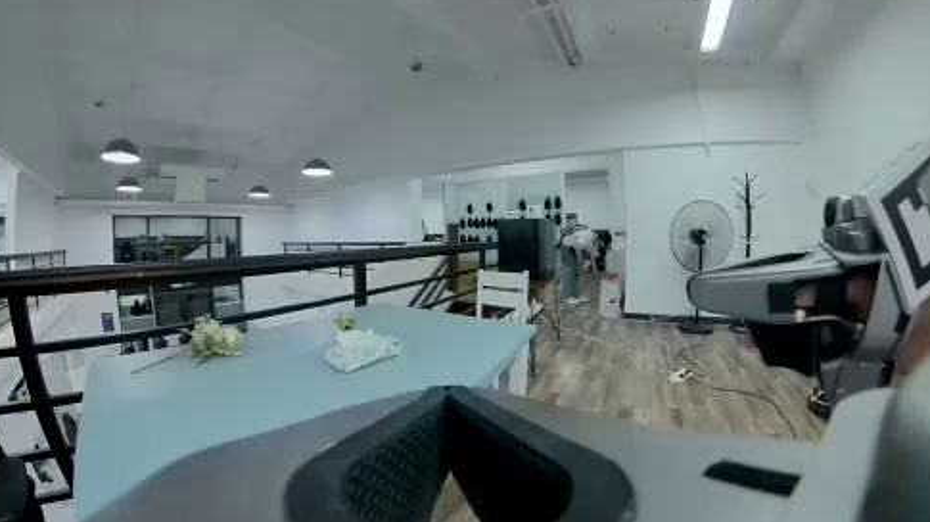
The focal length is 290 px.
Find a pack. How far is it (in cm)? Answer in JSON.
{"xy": [359, 352], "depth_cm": 68.1}
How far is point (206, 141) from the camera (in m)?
4.60
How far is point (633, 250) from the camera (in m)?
3.23
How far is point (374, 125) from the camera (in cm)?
497.0
